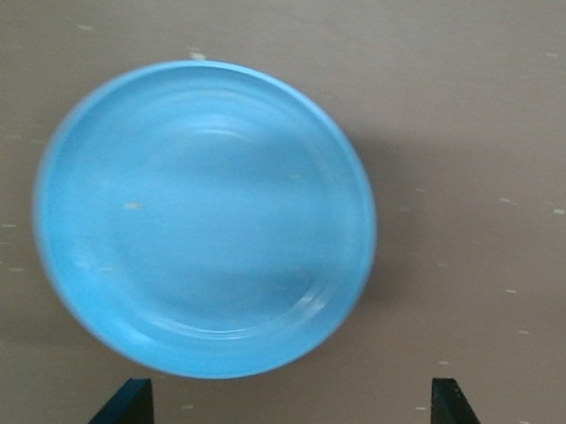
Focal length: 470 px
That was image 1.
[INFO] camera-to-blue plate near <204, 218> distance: 30.7 centimetres.
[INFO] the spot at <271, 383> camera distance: 34.5 centimetres.
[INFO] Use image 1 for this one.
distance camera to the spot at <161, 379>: 34.7 centimetres.
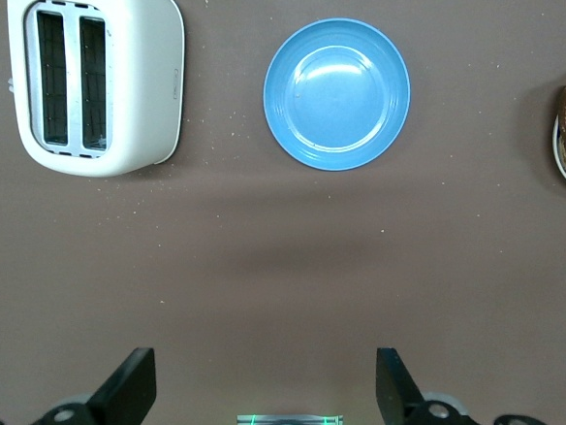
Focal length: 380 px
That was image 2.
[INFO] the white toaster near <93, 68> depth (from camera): 40.7 centimetres.
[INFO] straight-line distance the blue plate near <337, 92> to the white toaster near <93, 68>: 30.4 centimetres.
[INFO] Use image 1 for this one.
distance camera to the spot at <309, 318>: 31.2 centimetres.
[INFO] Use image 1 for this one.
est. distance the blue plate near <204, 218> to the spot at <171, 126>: 6.1 centimetres.
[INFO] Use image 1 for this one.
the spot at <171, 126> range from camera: 29.0 centimetres.
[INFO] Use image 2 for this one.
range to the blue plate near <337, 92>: 52.3 centimetres.
